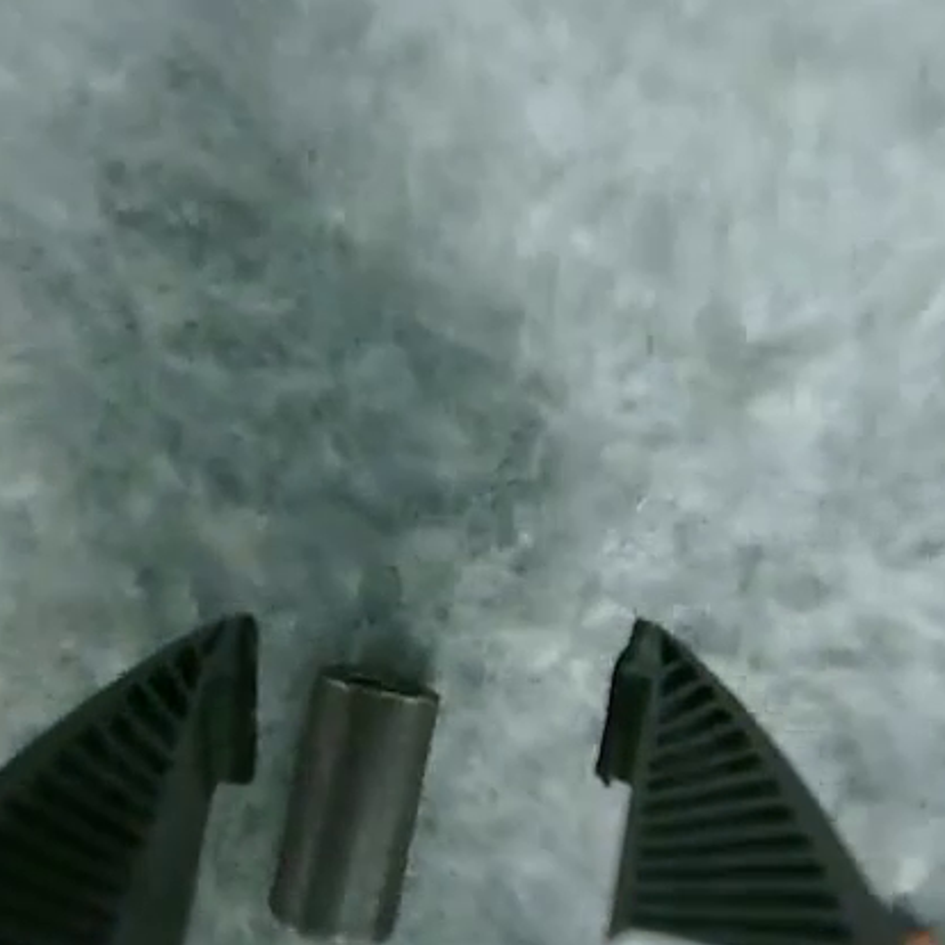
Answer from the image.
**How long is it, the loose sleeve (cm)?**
3.5

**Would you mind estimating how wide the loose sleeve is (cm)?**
1.8

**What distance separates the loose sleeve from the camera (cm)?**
13.9

